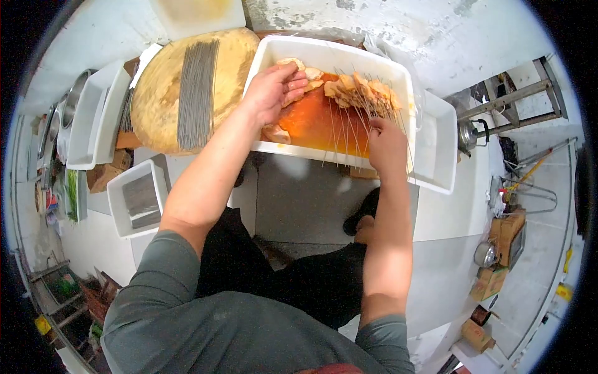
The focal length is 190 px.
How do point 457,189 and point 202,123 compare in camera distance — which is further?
point 457,189

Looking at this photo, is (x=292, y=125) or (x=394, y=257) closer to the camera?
(x=394, y=257)

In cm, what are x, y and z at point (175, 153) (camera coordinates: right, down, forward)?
(-31.8, -9.7, 41.5)

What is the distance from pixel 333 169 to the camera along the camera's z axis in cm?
81.4

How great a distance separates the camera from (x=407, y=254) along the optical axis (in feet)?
0.913

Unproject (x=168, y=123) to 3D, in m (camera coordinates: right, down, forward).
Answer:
(-0.357, -0.185, 0.413)

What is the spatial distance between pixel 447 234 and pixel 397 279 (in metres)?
0.805

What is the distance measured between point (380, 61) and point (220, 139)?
480 millimetres

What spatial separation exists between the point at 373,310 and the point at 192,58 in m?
0.764

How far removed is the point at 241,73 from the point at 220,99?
0.312 ft

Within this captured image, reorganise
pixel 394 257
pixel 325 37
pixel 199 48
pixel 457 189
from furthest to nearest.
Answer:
pixel 457 189
pixel 325 37
pixel 199 48
pixel 394 257

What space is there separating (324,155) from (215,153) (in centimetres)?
21.1

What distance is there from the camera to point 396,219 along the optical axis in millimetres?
287

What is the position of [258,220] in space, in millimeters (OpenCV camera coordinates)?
(-173, 126, 799)

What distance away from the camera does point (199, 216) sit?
26.2 cm

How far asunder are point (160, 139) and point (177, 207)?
298 mm

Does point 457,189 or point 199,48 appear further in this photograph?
point 457,189

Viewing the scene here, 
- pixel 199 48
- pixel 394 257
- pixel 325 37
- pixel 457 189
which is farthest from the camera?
pixel 457 189

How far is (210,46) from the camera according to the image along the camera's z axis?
414 millimetres

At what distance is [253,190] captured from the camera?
2.591 ft

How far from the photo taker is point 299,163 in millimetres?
797

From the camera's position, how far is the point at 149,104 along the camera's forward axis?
1.314 feet

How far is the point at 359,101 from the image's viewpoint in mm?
434
